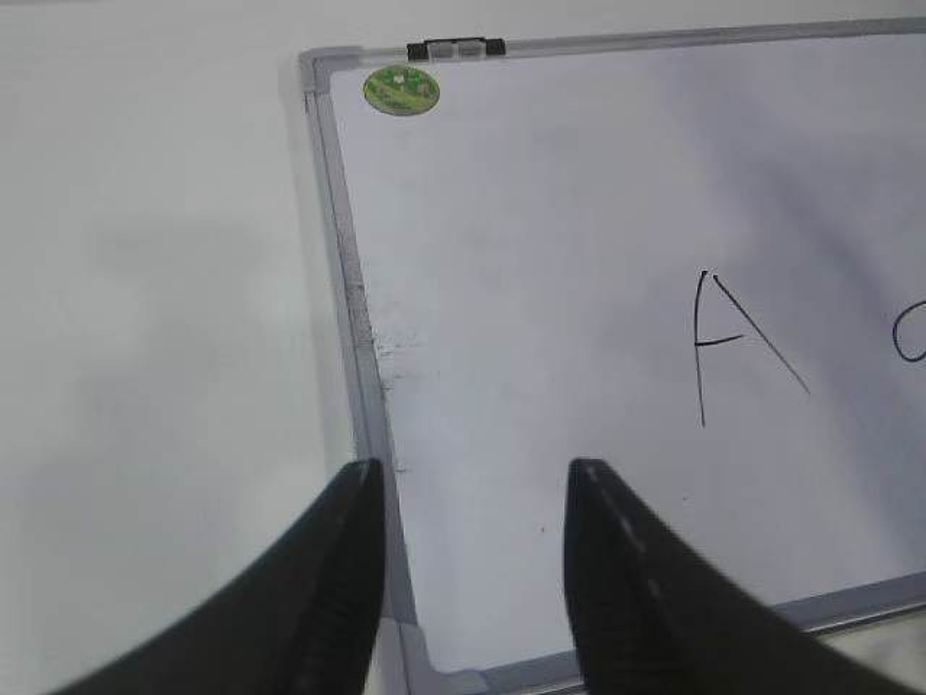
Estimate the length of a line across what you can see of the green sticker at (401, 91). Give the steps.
Physical size ~ 5.4 cm
Edges: (363, 91), (439, 91)
Size in pixels = 439 - 363 = 76 px
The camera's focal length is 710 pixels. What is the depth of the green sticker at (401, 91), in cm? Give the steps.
Distance from the camera = focal length * physical size / size in pixels = 710 * 5.4 / 76 = 50.4 cm
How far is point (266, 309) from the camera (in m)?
0.404
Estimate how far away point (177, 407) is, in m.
0.365
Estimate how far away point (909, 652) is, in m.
0.333
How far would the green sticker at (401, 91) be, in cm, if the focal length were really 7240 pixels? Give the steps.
Distance from the camera = focal length * physical size / size in pixels = 7240 * 5.4 / 76 = 514.4 cm
